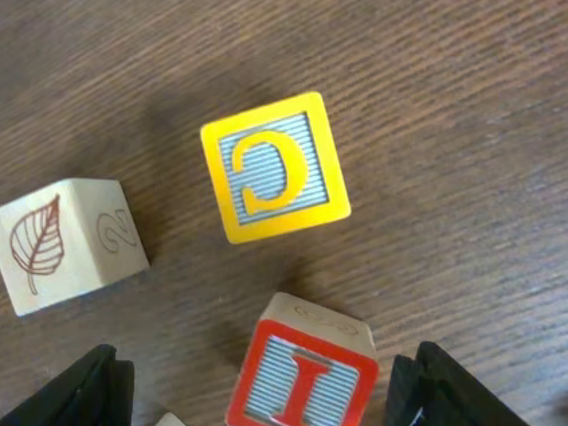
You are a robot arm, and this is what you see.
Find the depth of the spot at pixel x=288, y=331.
10.7 cm
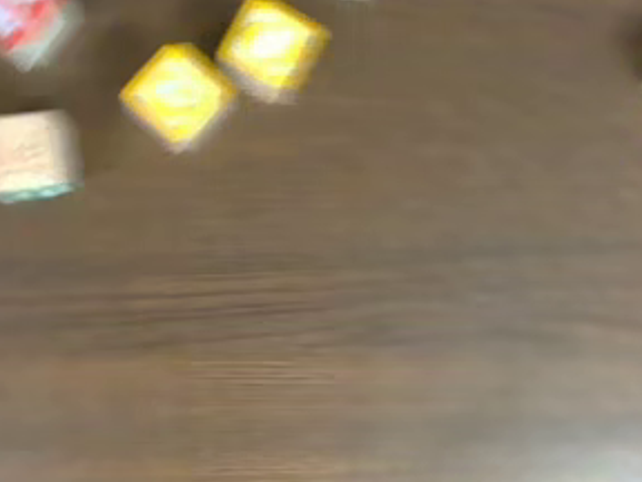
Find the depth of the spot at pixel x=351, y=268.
34.4 cm
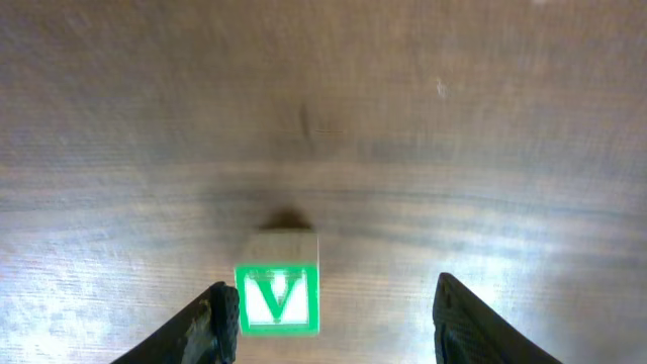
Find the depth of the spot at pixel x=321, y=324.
15.7 cm
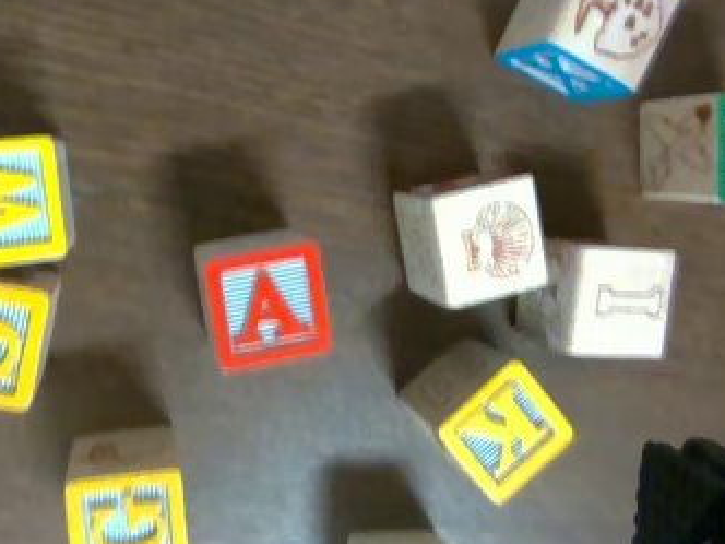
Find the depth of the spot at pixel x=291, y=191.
21.0 cm
